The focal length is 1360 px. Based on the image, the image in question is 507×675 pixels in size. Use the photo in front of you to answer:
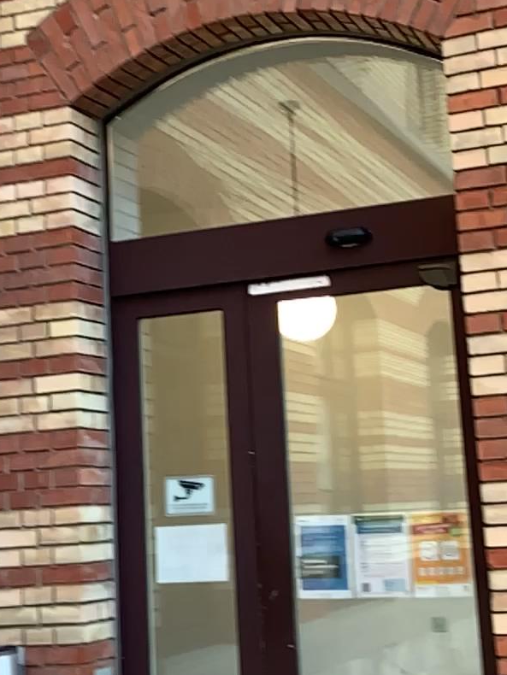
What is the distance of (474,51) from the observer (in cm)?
471

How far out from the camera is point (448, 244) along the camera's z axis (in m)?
4.73

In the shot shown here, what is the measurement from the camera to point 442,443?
4.98 metres

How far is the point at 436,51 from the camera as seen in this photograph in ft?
15.7

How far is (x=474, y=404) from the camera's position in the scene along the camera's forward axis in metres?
4.60

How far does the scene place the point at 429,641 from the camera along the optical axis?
4.96 meters

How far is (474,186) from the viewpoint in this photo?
184 inches
